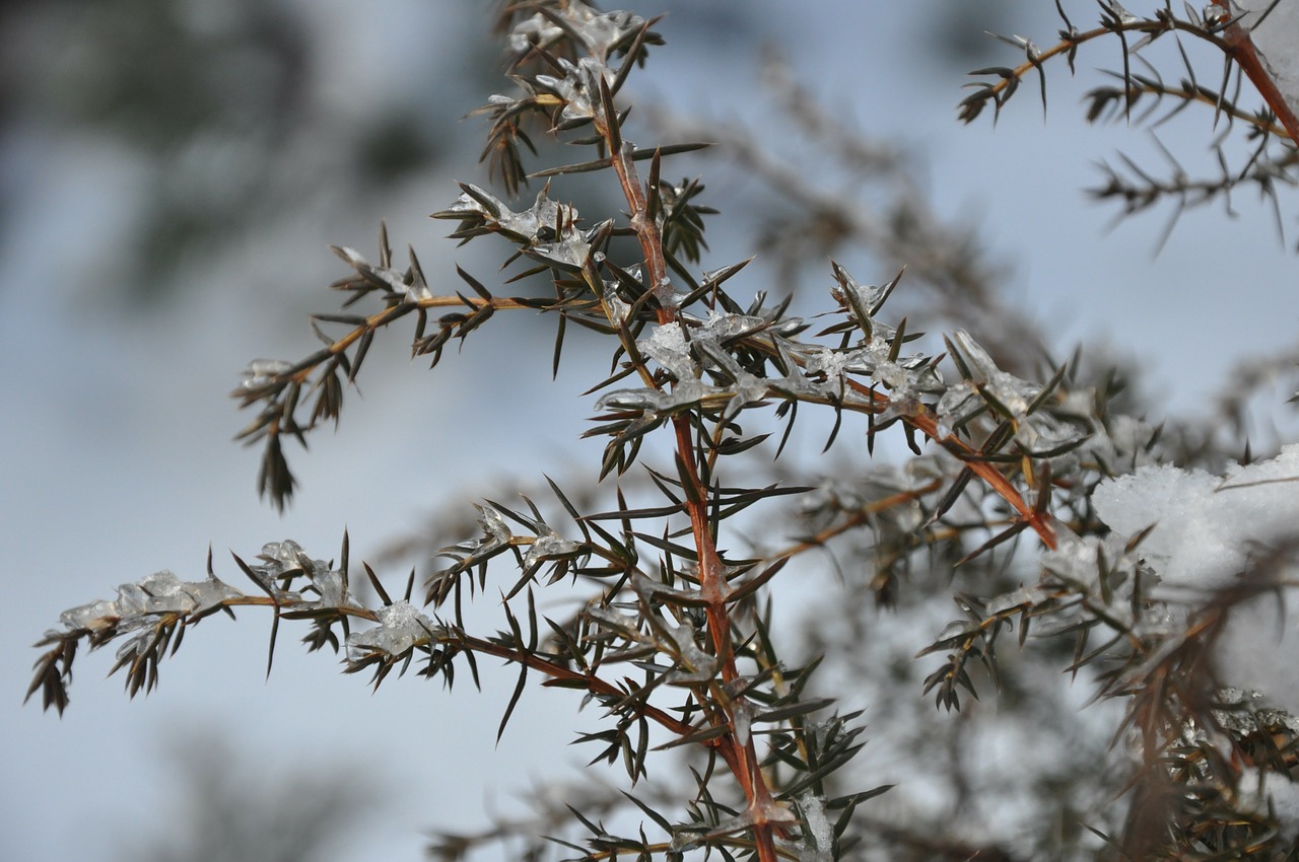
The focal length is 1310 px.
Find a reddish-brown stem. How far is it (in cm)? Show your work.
Pixel: (975, 467)
Endpoints: (848, 380), (1056, 539)
Span in pixels = sqrt((1056 - 848)**2 + (539 - 380)**2) = 262 px
Physical span ~ 3.4 cm
Depth = focal length * physical span / span in pixels = 1310 * 3.4 / 262 = 17.0 cm
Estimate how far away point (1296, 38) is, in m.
0.196
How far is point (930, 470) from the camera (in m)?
0.226
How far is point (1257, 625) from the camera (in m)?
0.160
